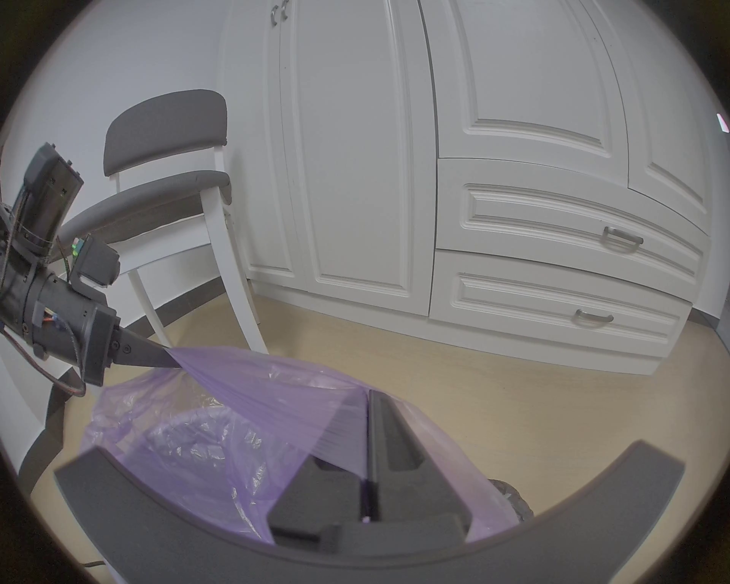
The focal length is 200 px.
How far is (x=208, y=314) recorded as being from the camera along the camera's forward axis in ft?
2.377

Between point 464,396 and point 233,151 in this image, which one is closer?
point 464,396

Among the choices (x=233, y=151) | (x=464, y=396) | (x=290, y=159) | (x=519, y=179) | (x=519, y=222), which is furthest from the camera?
(x=233, y=151)

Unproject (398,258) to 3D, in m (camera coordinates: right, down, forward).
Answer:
(0.081, -0.081, 0.454)

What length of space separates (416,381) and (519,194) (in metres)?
0.437

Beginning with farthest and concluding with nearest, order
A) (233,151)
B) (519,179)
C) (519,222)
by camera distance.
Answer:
(233,151) → (519,222) → (519,179)

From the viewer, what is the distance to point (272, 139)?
44.6 centimetres

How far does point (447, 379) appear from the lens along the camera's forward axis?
0.408m

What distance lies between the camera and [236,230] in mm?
711

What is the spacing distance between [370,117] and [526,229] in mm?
385

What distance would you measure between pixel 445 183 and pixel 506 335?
0.378m

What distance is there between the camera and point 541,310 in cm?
34.2

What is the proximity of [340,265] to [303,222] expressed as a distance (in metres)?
0.169

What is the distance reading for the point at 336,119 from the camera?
356 millimetres

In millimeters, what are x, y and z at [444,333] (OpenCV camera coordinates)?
(212, 106, 495)

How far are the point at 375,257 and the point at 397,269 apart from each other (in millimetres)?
61

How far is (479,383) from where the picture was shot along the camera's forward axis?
38.3 centimetres

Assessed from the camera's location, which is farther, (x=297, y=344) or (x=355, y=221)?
(x=297, y=344)

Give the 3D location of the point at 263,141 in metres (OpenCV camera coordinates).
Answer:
(-0.304, -0.459, 0.460)

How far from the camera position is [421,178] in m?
0.348

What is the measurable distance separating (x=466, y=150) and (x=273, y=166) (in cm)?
51.6

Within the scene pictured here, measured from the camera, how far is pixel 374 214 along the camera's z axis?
0.431 metres

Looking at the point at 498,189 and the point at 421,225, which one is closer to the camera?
the point at 498,189
